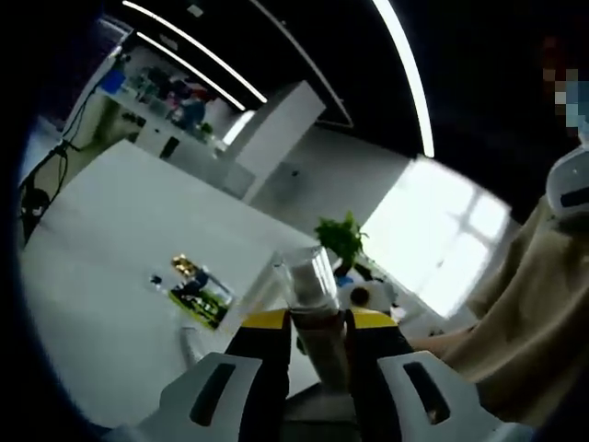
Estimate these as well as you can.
From the camera, how far is the spot at (312, 273) (m)? ~0.10 m
Tell me the distance between the camera and the spot at (391, 255). (in m) ~2.42 m
When you look at this picture and think about how far things are from the camera, which would you say is nearer, the spot at (292, 390) or the spot at (227, 117)? the spot at (292, 390)
Which is more close to camera, the spot at (234, 331) or the spot at (262, 179)? the spot at (234, 331)
Camera-to-spot at (365, 189) range (m)? ~2.83 m
